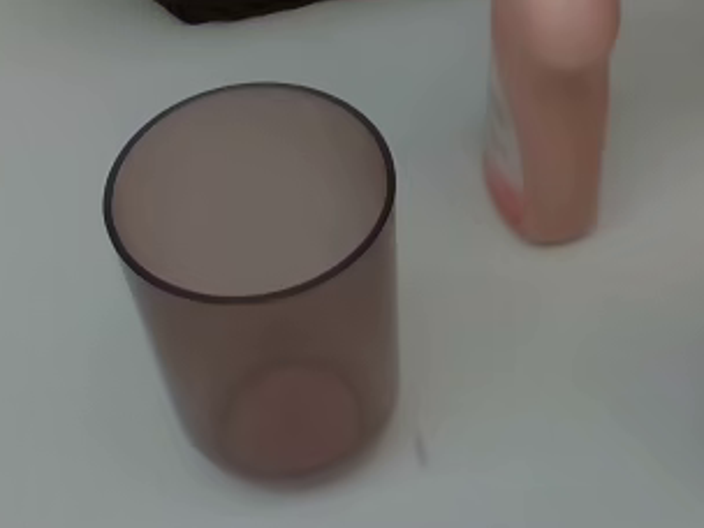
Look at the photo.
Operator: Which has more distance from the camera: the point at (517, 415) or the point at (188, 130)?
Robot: the point at (517, 415)
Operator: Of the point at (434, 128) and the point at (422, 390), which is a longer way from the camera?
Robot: the point at (434, 128)
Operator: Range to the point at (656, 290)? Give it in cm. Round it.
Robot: ~45 cm
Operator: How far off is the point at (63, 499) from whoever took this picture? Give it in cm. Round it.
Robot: ~41 cm
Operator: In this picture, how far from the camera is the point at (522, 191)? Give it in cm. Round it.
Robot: ~44 cm
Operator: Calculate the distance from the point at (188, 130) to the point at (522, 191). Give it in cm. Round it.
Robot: ~12 cm
